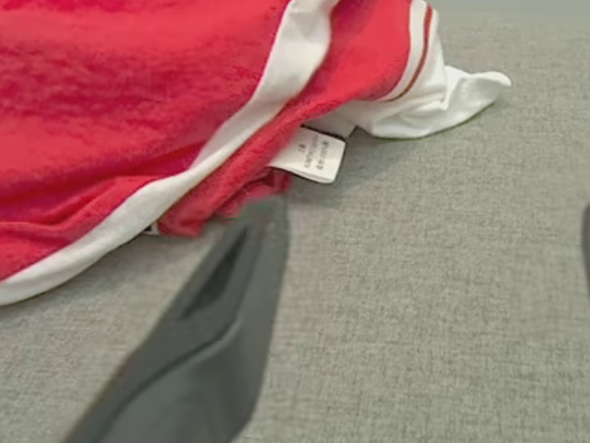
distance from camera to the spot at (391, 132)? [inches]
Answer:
About 12.3 in.
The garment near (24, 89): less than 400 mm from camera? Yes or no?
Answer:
Yes.
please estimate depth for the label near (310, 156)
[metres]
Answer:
About 0.284 m.
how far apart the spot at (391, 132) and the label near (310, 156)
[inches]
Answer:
About 1.9 in.
